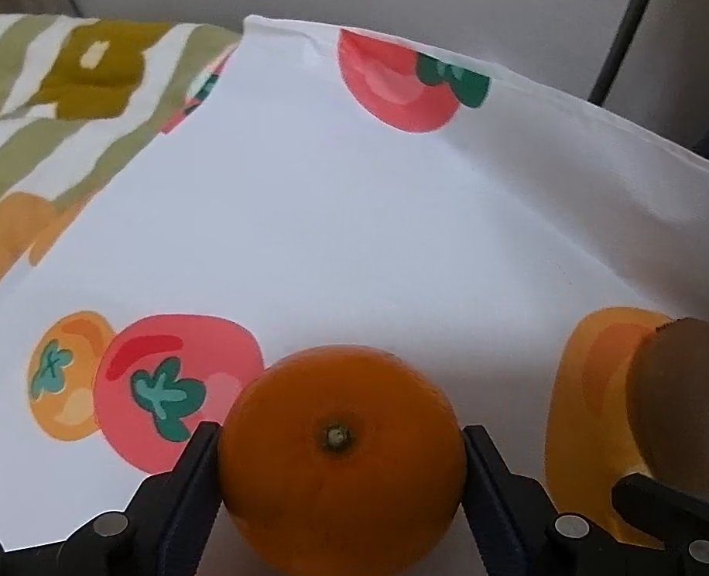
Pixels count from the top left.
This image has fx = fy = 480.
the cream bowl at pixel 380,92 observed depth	not in frame
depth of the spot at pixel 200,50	46.1 cm
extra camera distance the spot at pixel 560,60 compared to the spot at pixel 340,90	35.1 cm
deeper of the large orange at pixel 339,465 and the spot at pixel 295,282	the spot at pixel 295,282
